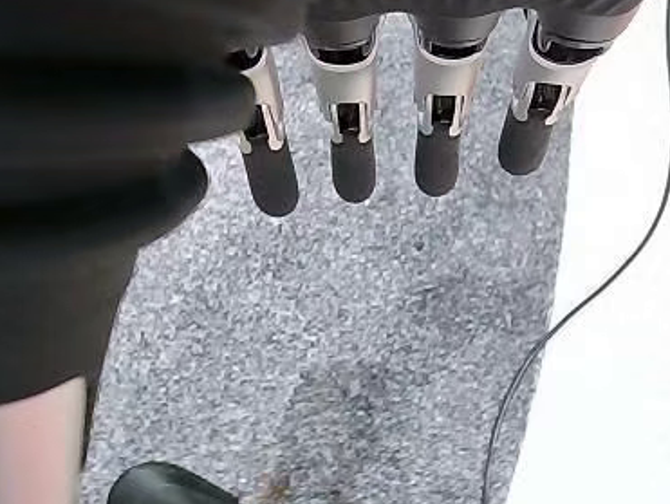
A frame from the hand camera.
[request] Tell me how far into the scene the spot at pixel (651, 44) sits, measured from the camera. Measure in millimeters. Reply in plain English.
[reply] In camera coordinates, the spot at pixel (651, 44) has a depth of 728 mm.
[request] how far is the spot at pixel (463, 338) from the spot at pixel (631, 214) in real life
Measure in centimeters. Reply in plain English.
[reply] Taking depth into account, the spot at pixel (631, 214) and the spot at pixel (463, 338) are 26.2 cm apart.
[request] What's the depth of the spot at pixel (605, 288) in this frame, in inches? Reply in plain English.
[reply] The distance between the lens and the spot at pixel (605, 288) is 24.2 in.
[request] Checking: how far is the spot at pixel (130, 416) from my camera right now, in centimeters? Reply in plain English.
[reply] The spot at pixel (130, 416) is at a depth of 52.2 cm.
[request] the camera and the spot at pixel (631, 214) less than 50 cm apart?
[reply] no
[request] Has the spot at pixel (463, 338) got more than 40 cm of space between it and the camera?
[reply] yes
